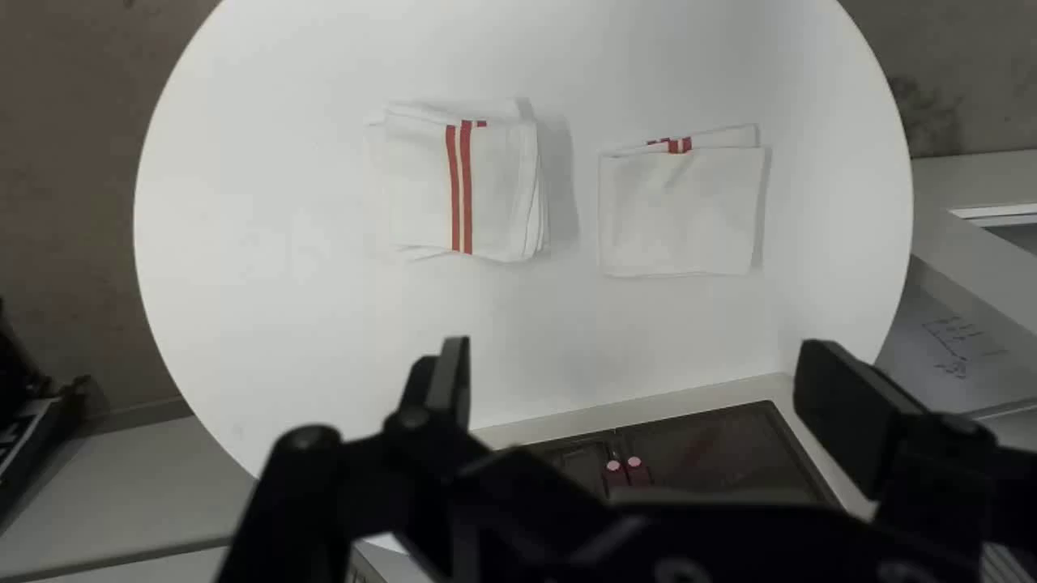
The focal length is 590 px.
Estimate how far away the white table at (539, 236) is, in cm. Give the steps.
Physical size ≈ 89.8 cm
Endpoints: (133, 211), (908, 260)
Size in the image = √((908 − 133)² + (260 − 211)²) = 777 px
Depth = focal length × physical size / size in the image = 590 × 89.8 / 777 = 68.2 cm
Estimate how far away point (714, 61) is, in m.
0.598
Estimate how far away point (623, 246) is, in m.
0.675
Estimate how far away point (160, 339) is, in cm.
74.3
